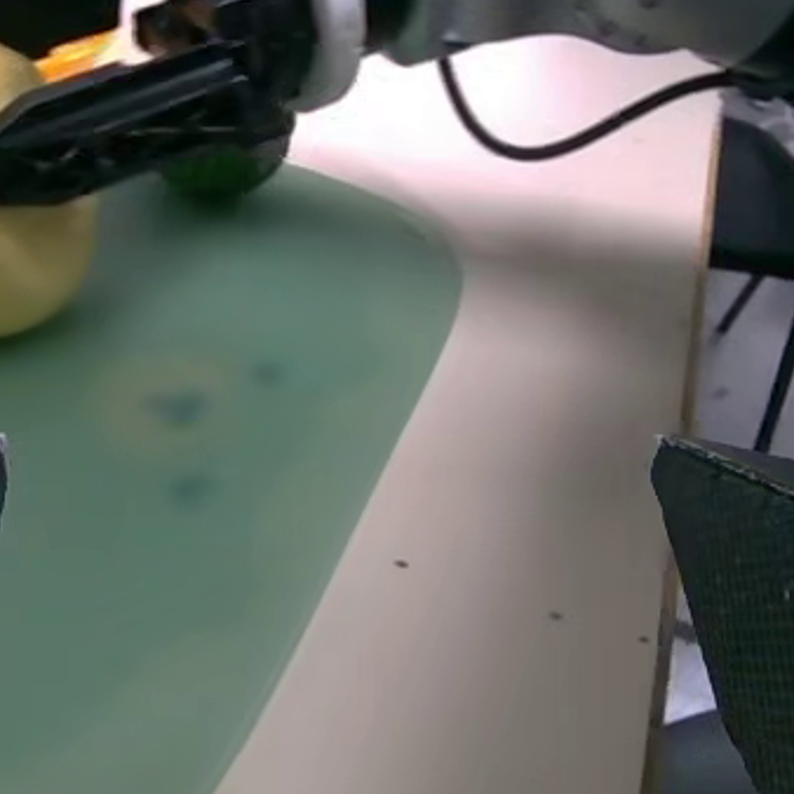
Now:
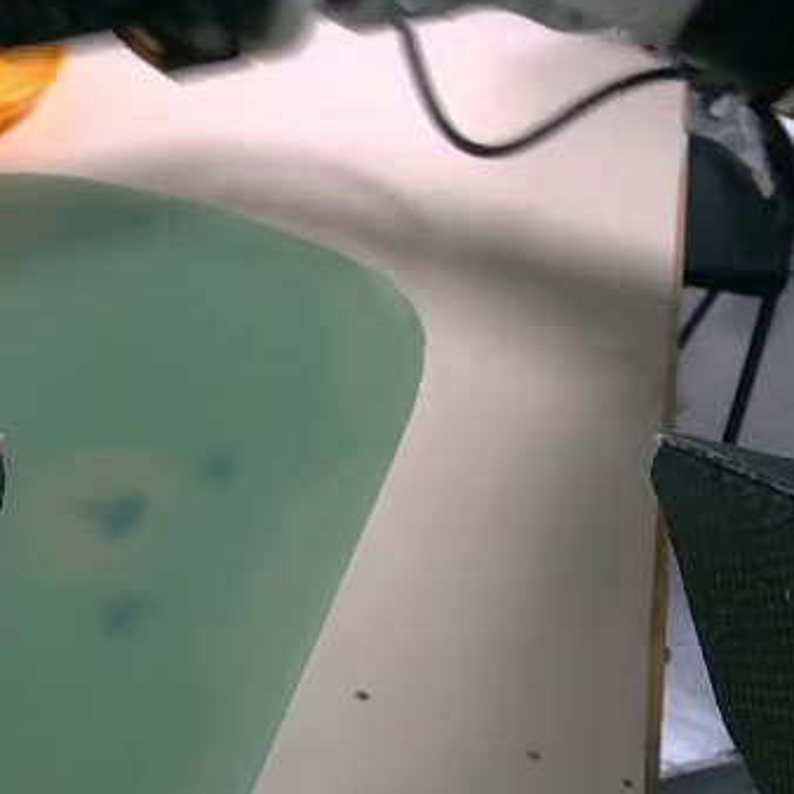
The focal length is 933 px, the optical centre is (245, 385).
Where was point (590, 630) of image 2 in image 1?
[612, 520]
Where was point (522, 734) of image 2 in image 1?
[546, 600]
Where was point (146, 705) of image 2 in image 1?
[207, 563]
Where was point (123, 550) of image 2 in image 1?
[184, 440]
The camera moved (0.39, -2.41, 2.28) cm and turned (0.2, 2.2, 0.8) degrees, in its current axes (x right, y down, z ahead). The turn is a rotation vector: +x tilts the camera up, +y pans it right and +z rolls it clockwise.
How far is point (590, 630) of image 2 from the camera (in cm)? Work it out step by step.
In image 1: (612, 520)
Lens distortion: small
Corrected for the turn = (612, 520) rotated by (-0.2, -2.2, -0.8) degrees = (573, 517)
Shift in y = 517 - 630 = -113 px
Pixels from centre = 517 - 385 = 132 px
Depth = (focal length * move down - pixels from centre * move ahead) / shift = (933 * (-2.41) - 132 * 2.28) / (-113) = (-2248.53 - 300.96) / (-113) = -2549.49 / (-113) = 22.6 cm
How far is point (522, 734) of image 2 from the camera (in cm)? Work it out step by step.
In image 1: (546, 600)
Lens distortion: small
Corrected for the turn = (546, 600) rotated by (-0.2, -2.2, -0.8) degrees = (510, 597)
Shift in y = 597 - 734 = -137 px
Pixels from centre = 597 - 385 = 212 px
Depth = (focal length * move down - pixels from centre * move ahead) / shift = (933 * (-2.41) - 212 * 2.28) / (-137) = (-2248.53 - 483.36) / (-137) = -2731.89 / (-137) = 19.9 cm
